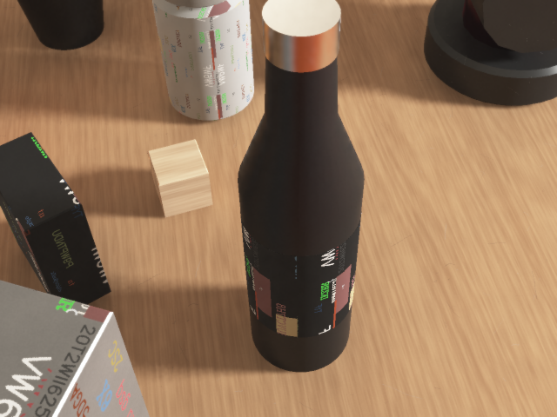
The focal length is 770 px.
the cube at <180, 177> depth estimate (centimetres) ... 50.4
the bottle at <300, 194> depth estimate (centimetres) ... 33.5
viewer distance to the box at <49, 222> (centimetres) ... 41.5
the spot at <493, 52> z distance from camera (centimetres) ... 57.9
